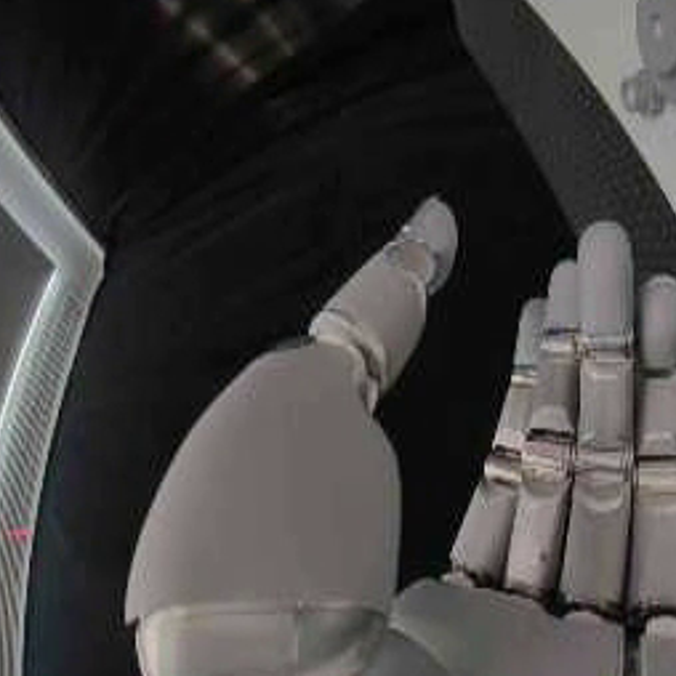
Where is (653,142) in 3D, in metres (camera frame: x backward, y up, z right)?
(-0.144, 0.096, 0.170)

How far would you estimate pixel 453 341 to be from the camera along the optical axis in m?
0.637

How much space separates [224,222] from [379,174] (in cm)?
58.2

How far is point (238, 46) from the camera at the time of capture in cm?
115.0

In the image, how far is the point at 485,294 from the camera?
0.664 metres

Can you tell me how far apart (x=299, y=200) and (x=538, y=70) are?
900 mm

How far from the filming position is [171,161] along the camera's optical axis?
1.527 m

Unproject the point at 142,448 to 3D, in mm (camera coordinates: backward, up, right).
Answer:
(-1053, -254, -616)

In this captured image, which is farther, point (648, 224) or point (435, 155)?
point (435, 155)

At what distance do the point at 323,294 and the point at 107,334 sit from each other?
3.638 feet

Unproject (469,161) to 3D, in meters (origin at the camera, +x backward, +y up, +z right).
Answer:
(-0.871, 0.377, 0.325)

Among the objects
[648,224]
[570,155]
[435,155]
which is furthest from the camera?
[435,155]

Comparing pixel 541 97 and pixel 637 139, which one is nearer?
pixel 637 139

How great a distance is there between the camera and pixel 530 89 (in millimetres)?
302

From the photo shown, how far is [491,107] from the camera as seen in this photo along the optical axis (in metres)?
0.916

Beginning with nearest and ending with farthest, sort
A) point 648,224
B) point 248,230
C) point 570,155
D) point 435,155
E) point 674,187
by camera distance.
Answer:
point 674,187 < point 648,224 < point 570,155 < point 435,155 < point 248,230

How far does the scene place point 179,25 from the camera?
103.5 cm

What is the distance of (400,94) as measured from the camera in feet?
3.659

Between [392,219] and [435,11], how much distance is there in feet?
2.230

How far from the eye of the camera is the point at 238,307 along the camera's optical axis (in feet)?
3.445

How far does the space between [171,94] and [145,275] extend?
1.882ft

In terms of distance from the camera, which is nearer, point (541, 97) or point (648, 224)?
point (648, 224)

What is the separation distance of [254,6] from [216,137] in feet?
1.650
